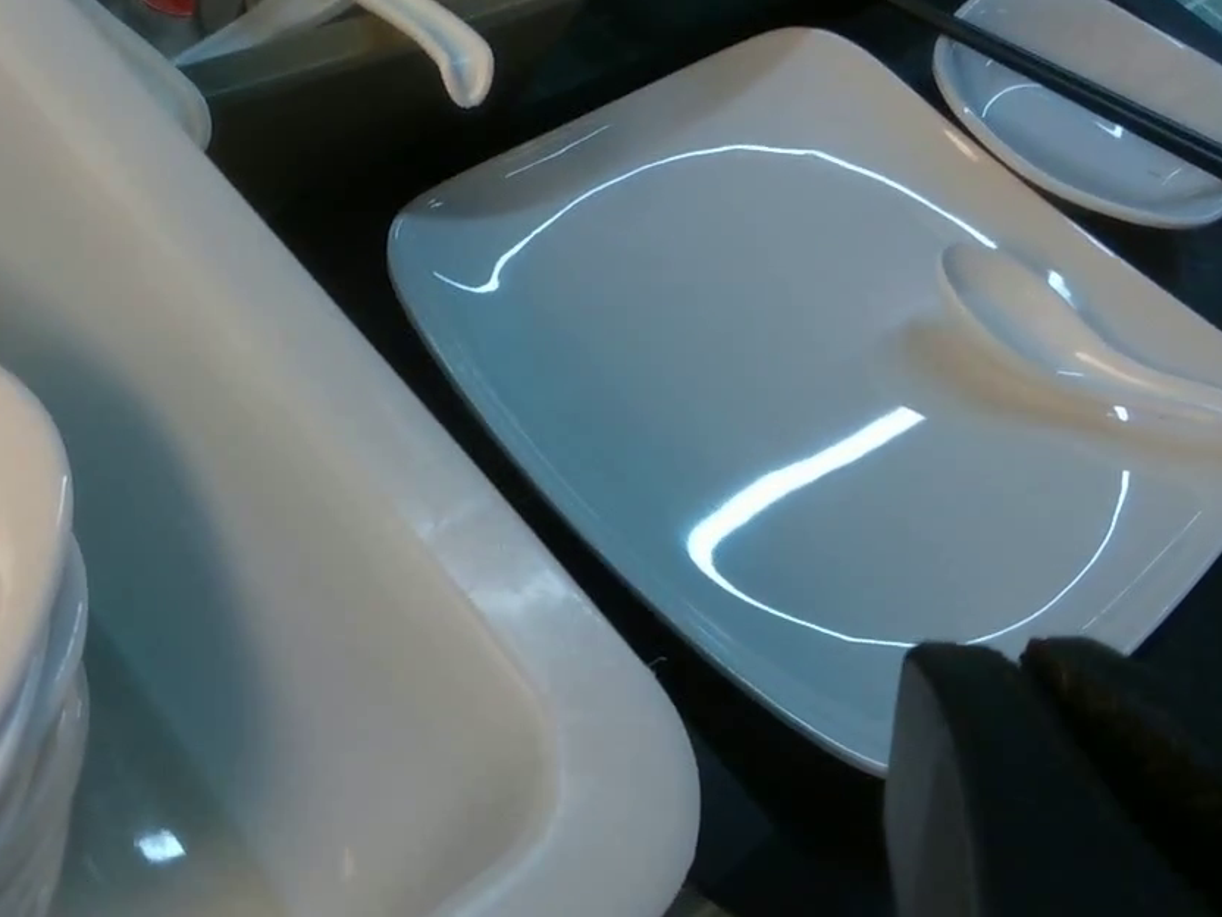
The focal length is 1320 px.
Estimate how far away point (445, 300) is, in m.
0.409
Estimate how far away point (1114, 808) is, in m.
0.091
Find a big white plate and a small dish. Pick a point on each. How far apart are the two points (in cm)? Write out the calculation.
Big white plate: pixel (842, 495), depth ~ 40.9 cm
Small dish: pixel (1096, 165), depth ~ 52.0 cm
Difference in the image plane ~ 17.6 cm
Depth difference = 52.0 - 40.9 = 11.1 cm
Total distance = sqrt(difference in the image plane**2 + depth difference**2) = sqrt(17.6**2 + 11.1**2) = 20.8 cm
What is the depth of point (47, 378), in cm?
30.5
